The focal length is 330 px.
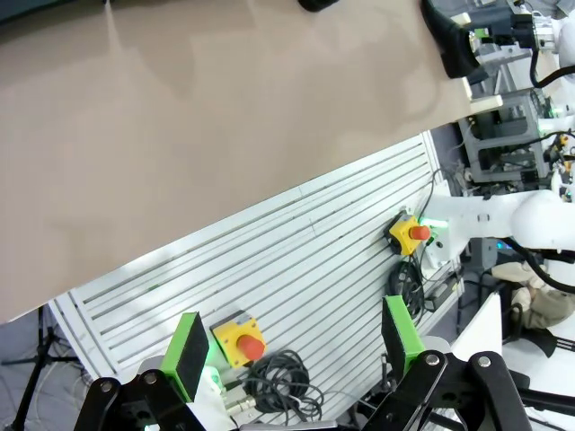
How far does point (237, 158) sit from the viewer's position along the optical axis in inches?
17.96

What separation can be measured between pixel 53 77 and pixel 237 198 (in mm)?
312

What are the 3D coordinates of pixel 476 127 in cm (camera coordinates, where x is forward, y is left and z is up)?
(235.1, -156.2, 77.9)

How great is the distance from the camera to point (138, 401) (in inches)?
3.43

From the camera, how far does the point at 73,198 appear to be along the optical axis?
0.338m

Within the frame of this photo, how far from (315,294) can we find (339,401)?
0.318 meters

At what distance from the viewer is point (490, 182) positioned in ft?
7.970

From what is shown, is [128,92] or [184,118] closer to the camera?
[128,92]

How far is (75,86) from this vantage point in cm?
32.9

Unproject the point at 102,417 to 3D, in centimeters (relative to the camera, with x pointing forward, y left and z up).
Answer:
(7.6, 5.8, -6.1)

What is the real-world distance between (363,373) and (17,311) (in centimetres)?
79.6

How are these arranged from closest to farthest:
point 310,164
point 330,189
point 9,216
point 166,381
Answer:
point 166,381 < point 9,216 < point 310,164 < point 330,189

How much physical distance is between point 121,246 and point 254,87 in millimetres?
298

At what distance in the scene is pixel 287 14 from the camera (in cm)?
49.6

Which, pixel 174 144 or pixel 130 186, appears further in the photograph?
pixel 174 144

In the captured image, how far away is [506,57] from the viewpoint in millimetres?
1772

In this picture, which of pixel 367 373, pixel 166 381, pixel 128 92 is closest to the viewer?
pixel 166 381

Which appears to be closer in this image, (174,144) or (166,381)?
(166,381)

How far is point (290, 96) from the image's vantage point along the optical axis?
0.502 m

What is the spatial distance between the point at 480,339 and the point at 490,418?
1143mm

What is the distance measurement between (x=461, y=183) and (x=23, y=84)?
275.6cm

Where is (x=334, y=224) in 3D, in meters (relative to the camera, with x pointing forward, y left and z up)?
(0.729, -0.101, -0.009)

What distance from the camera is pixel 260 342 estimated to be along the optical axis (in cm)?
52.7
